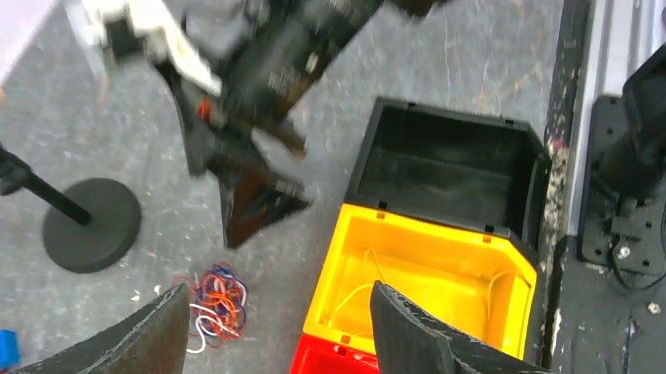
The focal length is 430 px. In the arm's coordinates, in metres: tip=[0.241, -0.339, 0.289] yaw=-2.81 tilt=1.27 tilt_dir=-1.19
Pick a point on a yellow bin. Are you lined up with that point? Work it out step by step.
Yellow bin: at (457, 269)
Going straight down, the gripper lands at: (328, 373)
Error right in the picture ≈ 0.126 m
Error up in the picture ≈ 0.092 m
Picture right, in the arm's axes = (cos(yaw), sin(yaw)) = (cos(-2.81), sin(-2.81)) = (-0.946, -0.326)
Picture up, in the arm's axes = (-sin(yaw), cos(yaw)) = (0.326, -0.946)
Move = error right × picture right + error up × picture up = 0.126 × (-0.946, -0.326) + 0.092 × (0.326, -0.946) = (-0.089, -0.128) m
Target = tip + move = (0.241, -0.339) + (-0.089, -0.128) = (0.152, -0.467) m
Length of the move = √((-0.089)² + (-0.128)²) = 0.156 m
Lined up (within 0.02 m)? 0.156 ≥ 0.02, so no
